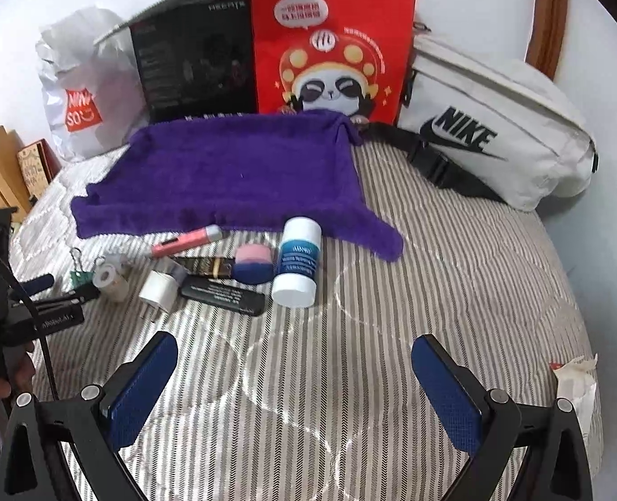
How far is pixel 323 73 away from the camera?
1.139 feet

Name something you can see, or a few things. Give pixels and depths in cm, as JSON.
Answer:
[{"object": "white-and-blue cylindrical bottle", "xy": [297, 262], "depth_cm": 22.8}]

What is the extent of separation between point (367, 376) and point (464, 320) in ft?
0.37

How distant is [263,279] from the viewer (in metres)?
0.25

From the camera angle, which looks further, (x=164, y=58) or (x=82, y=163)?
(x=82, y=163)

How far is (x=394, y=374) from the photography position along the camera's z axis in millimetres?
199

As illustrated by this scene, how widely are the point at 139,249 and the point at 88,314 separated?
0.315ft

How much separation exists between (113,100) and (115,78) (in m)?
0.04

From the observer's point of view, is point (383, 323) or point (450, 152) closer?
point (383, 323)

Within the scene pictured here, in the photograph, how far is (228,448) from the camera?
15.7 centimetres

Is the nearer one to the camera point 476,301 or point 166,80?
point 476,301

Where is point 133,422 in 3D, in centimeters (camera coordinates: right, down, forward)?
(-5.4, 5.3, 6.0)

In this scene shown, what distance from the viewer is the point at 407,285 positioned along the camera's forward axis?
0.824 feet

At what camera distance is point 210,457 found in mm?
151

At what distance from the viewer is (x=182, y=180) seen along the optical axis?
1.097ft

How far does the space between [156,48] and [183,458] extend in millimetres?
535

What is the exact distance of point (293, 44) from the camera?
0.32 metres

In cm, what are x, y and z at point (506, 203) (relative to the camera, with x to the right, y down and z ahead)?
(30.7, -7.4, 34.2)
